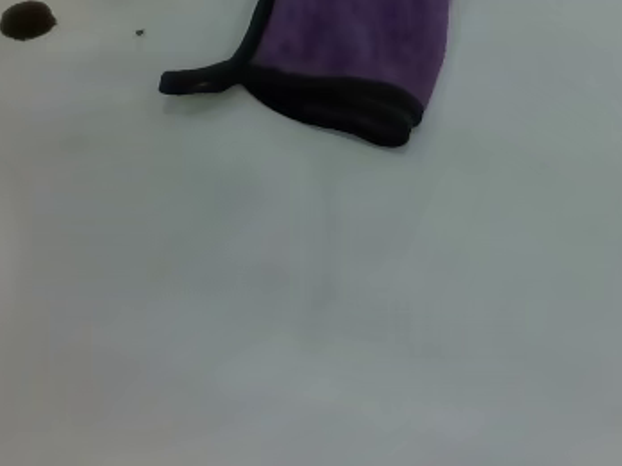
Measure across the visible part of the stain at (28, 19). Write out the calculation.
Actual size: about 2.6 cm
Endpoints: (1, 29), (50, 12)
Size in pixels = sqrt((50 - 1)^2 + (29 - 12)^2) = 52 px
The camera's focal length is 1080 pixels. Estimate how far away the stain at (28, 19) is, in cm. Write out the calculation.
Depth = focal length * actual size / size in pixels = 1080 * 2.6 / 52 = 54.0 cm
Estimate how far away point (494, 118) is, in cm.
56.5
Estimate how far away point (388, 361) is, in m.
0.489
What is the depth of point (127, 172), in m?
0.532
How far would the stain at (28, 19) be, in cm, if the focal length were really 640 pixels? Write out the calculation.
Depth = focal length * actual size / size in pixels = 640 * 2.6 / 52 = 32.0 cm
